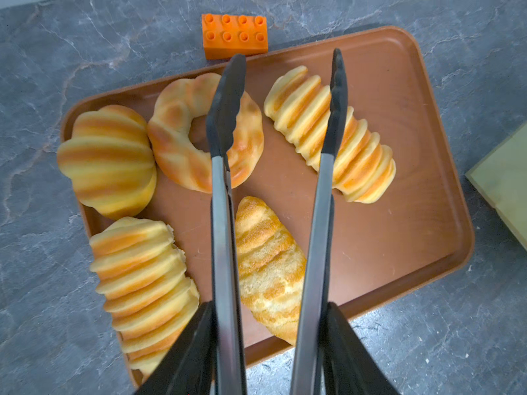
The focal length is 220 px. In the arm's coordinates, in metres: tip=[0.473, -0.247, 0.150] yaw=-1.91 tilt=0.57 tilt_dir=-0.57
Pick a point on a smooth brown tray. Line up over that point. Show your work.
Smooth brown tray: at (402, 239)
Spot straight below the gripper: (248, 265)
Gap right in the image ~ 0.178 m
Gap up in the image ~ 0.013 m
Image right, in the arm's axes = (cos(yaw), sin(yaw)) = (cos(-1.91), sin(-1.91)) = (-0.333, -0.943)
Image up, in the arm's axes = (-sin(yaw), cos(yaw)) = (0.943, -0.333)
Move = gap right * image right + gap up * image up = 0.178 * (-0.333, -0.943) + 0.013 * (0.943, -0.333) = (-0.047, -0.172) m
Goal = tip + move = (0.473, -0.247) + (-0.047, -0.172) = (0.426, -0.419) m
Length of the move = sqrt((-0.047)**2 + (-0.172)**2) = 0.178 m
Lined up before moving (within 0.02 m)? 0.178 >= 0.02, so no
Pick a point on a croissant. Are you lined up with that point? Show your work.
Croissant: at (270, 257)
Spot straight below the gripper: (248, 265)
Gap right in the image ~ 0.018 m
Gap up in the image ~ 0.007 m
Image right, in the arm's axes = (cos(yaw), sin(yaw)) = (cos(-1.91), sin(-1.91)) = (-0.333, -0.943)
Image up, in the arm's axes = (-sin(yaw), cos(yaw)) = (0.943, -0.333)
Move = gap right * image right + gap up * image up = 0.018 * (-0.333, -0.943) + 0.007 * (0.943, -0.333) = (0.001, -0.019) m
Goal = tip + move = (0.473, -0.247) + (0.001, -0.019) = (0.474, -0.266) m
Length of the move = sqrt(0.001**2 + (-0.019)**2) = 0.019 m
Lined up (within 0.02 m)? 0.019 < 0.02, so yes
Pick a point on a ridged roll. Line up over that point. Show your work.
Ridged roll: at (152, 297)
Spot straight below the gripper: (248, 265)
Gap right in the image ~ -0.075 m
Gap up in the image ~ -0.019 m
Image right, in the arm's axes = (cos(yaw), sin(yaw)) = (cos(-1.91), sin(-1.91)) = (-0.333, -0.943)
Image up, in the arm's axes = (-sin(yaw), cos(yaw)) = (0.943, -0.333)
Move = gap right * image right + gap up * image up = -0.075 * (-0.333, -0.943) + (-0.019) * (0.943, -0.333) = (0.007, 0.077) m
Goal = tip + move = (0.473, -0.247) + (0.007, 0.077) = (0.480, -0.170) m
Length of the move = sqrt(0.007**2 + 0.077**2) = 0.077 m
Lined up before moving (within 0.02 m)? 0.077 >= 0.02, so no
